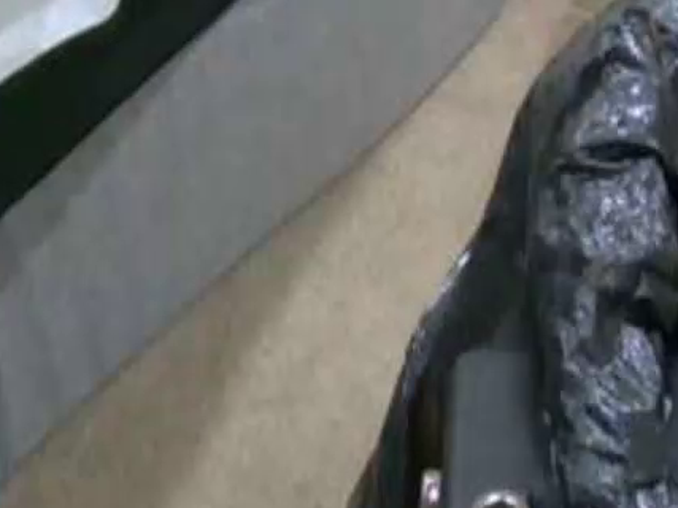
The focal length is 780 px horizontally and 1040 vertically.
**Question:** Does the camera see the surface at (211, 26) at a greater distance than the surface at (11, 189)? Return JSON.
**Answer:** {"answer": true}

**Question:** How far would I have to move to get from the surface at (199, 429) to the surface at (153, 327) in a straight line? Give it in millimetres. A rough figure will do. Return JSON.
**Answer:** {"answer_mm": 81}

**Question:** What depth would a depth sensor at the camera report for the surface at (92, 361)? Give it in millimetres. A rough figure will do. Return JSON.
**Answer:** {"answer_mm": 611}

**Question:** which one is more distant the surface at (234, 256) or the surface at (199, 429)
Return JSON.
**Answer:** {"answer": "surface at (234, 256)"}

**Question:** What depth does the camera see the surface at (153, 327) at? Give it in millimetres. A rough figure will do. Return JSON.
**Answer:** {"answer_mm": 657}

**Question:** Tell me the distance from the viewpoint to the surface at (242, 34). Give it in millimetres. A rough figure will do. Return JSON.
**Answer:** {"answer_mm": 636}

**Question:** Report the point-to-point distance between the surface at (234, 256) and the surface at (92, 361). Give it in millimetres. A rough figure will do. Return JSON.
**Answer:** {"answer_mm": 145}

